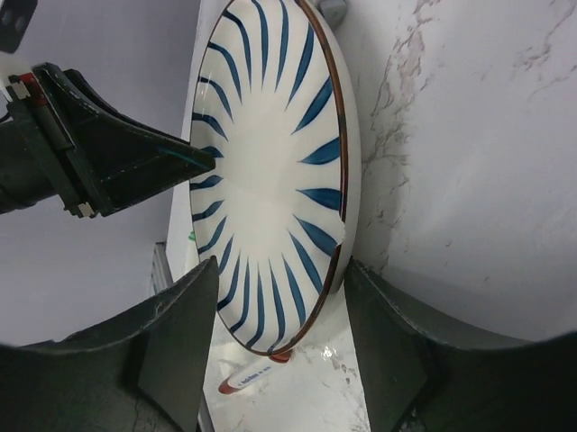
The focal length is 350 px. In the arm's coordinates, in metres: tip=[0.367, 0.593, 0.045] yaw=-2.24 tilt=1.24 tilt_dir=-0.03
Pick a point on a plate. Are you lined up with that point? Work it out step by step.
Plate: pixel (275, 211)
Spot straight below the gripper: (320, 262)
Gap right in the image ≈ -0.044 m
Gap up in the image ≈ 0.024 m
Image right, in the arm's axes = (cos(yaw), sin(yaw)) = (cos(-2.24), sin(-2.24)) = (-0.620, -0.784)
Image up, in the arm's axes = (-sin(yaw), cos(yaw)) = (0.784, -0.620)
Move = gap right × image right + gap up × image up = -0.044 × (-0.620, -0.784) + 0.024 × (0.784, -0.620) = (0.046, 0.020) m
New position = tip + move = (0.367, 0.593) + (0.046, 0.020) = (0.413, 0.613) m
Length of the move = √(0.046² + 0.020²) = 0.050 m
Lined up (within 0.02 m)? 0.050 ≥ 0.02, so no
